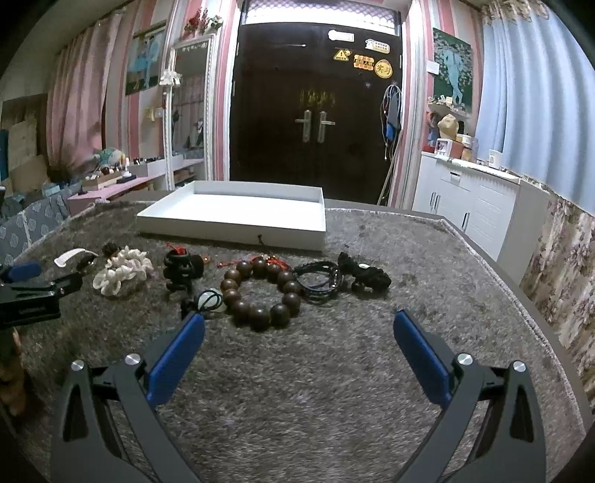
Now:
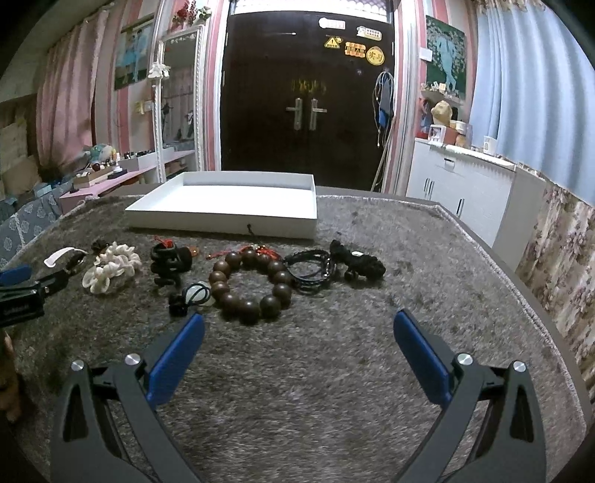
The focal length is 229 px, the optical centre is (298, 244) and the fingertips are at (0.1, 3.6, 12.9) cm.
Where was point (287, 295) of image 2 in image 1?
[296, 304]
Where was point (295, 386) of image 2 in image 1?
[303, 390]
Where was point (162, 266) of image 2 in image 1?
[174, 271]
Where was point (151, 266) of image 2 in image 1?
[163, 271]
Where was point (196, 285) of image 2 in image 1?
[208, 292]
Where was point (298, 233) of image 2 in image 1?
[307, 245]
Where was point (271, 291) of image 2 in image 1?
[280, 300]
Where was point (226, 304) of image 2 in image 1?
[237, 311]
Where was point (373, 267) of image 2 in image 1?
[379, 279]
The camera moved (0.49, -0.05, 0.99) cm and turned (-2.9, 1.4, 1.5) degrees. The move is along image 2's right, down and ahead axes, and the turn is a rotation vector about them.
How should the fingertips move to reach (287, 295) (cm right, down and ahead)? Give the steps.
In image 1: (296, 304)
Lens distortion: small
With the camera's turn undone = (296, 304) rotated by (2.9, -1.4, -1.5) degrees = (292, 292)
Disparity in x = 292 - 287 = 5 px, too small to triangulate
Estimated depth ≈ 21.4 cm
Right of the camera = (x - centre x) * depth / focal length = (287 - 298) * 21.4 / 229 = -1.0 cm
Down from the camera = (y - centre y) * depth / focal length = (295 - 244) * 21.4 / 229 = 4.8 cm
Offset = (right, down, depth) - fingertips = (-1.0, 4.8, 21.4) - (0.1, 3.6, 12.9) = (-1.1, 1.2, 8.5) cm
Would closing now pinch that exact spot? no
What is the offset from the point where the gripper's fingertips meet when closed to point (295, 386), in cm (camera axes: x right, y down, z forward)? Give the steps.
In image 1: (303, 390)
Lens distortion: too large to triangulate
Estimated depth ≈ 14.2 cm
Right of the camera ≈ -0.2 cm
Down from the camera ≈ 10.2 cm
Offset = (right, down, depth) - fingertips = (-0.2, 10.2, 14.2) - (0.1, 3.6, 12.9) = (-0.3, 6.6, 1.3) cm
Would closing now pinch that exact spot? no
